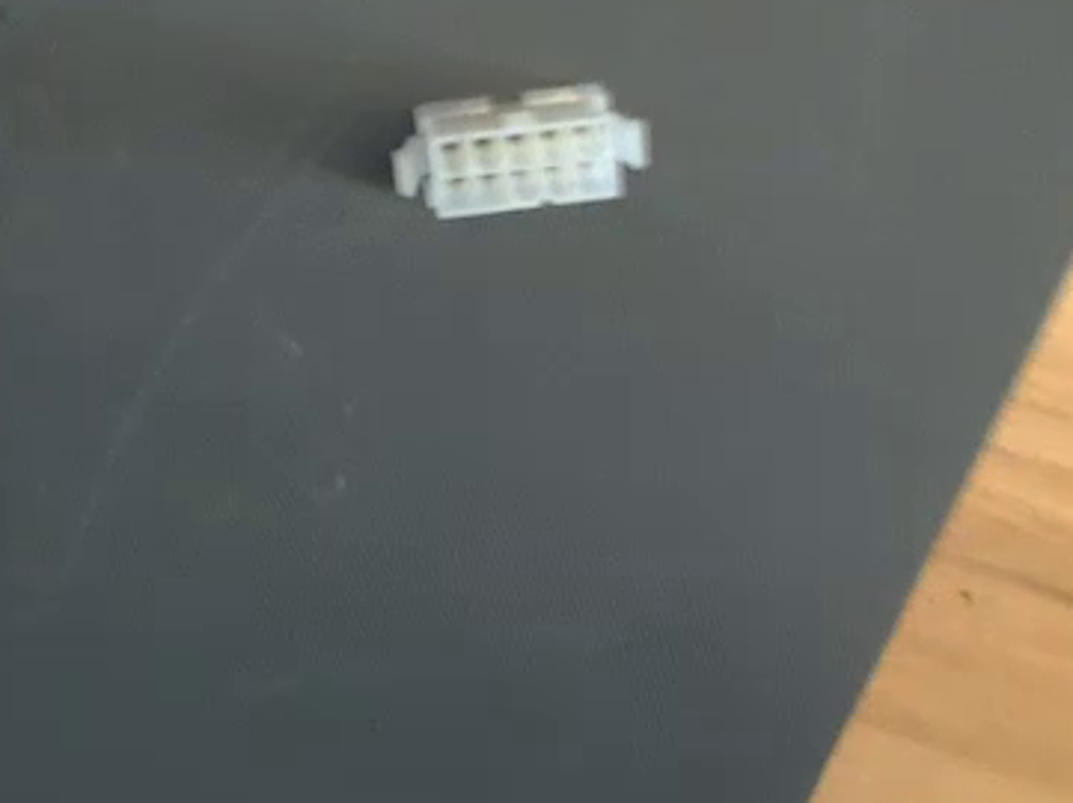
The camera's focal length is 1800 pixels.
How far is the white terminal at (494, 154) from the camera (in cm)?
22.5
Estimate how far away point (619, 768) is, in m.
0.269
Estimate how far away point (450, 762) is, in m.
0.268
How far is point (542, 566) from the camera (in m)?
0.258
